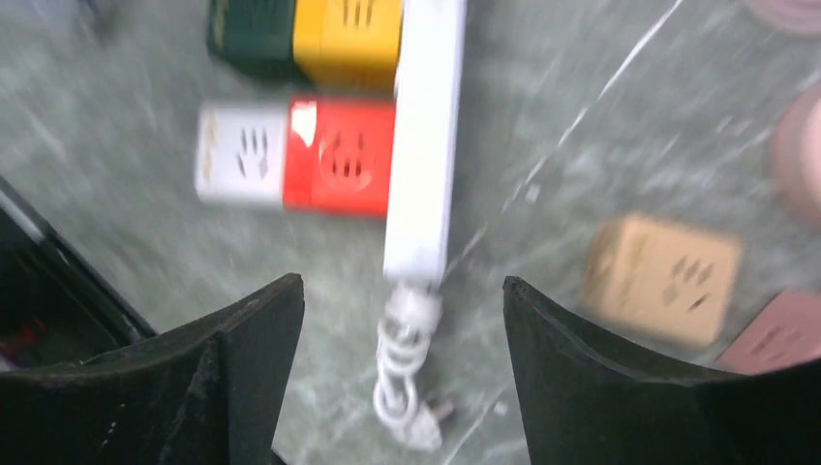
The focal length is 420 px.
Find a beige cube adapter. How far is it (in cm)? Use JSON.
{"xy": [662, 265], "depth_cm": 20.8}
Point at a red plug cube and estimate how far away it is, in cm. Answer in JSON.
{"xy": [776, 344], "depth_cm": 22.4}
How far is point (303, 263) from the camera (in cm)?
29.8
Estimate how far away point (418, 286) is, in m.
0.233
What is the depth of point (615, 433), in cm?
6.5
